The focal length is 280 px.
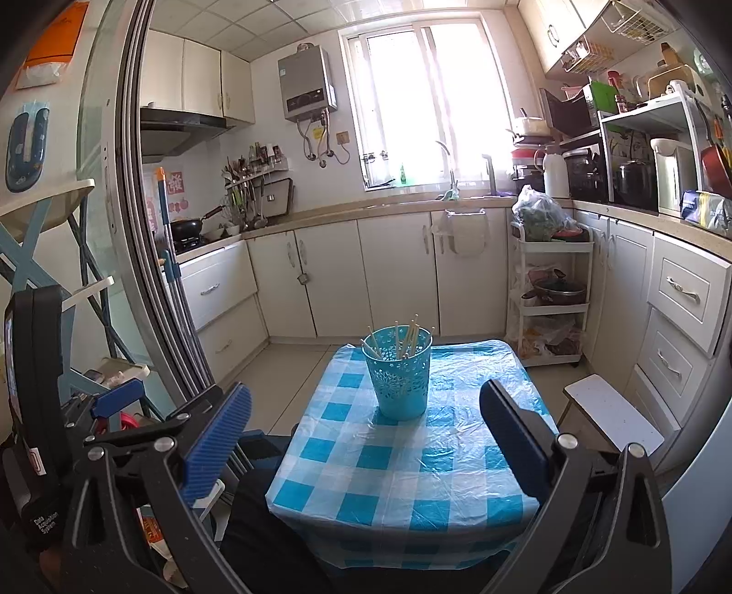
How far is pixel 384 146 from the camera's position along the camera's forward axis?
5.648 ft

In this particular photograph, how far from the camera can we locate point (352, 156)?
1.75m

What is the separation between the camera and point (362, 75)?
1544 millimetres

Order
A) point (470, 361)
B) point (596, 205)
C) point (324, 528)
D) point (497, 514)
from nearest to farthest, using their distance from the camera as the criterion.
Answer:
point (497, 514) < point (324, 528) < point (470, 361) < point (596, 205)

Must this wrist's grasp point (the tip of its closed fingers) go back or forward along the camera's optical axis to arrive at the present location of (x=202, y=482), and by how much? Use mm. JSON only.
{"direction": "back", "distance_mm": 64}

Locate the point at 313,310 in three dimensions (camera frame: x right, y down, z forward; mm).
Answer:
(-309, 26, 1651)

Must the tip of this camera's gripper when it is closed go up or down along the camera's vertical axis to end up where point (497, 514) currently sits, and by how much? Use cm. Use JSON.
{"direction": "down", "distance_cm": 26.4}

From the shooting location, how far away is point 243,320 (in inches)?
62.46

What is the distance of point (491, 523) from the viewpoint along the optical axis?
0.917ft

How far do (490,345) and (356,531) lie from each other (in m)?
0.57

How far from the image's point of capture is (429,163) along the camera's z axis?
169.0cm

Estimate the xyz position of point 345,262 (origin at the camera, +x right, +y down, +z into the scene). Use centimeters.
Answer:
(-10.5, -23.1, 148.1)

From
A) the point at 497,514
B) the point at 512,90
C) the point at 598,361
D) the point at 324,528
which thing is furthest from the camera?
the point at 512,90

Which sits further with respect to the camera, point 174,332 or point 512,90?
point 512,90

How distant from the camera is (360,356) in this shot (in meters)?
0.77

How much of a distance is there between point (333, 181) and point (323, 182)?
76 millimetres

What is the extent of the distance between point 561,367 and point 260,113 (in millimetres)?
2601

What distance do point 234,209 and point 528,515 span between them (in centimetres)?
231.2

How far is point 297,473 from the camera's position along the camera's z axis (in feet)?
1.40

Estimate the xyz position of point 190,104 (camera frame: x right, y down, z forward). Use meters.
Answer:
(-1.070, -1.231, 1.128)

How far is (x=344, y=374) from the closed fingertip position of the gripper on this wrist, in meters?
0.59

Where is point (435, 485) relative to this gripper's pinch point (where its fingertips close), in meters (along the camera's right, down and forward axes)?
(0.109, 0.249, 0.241)

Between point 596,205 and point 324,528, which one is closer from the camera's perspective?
point 324,528

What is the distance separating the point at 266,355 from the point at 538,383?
5.098 feet

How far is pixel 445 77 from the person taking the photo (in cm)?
141.2

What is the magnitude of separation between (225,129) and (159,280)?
5.032ft

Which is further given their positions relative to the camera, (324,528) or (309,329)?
(309,329)
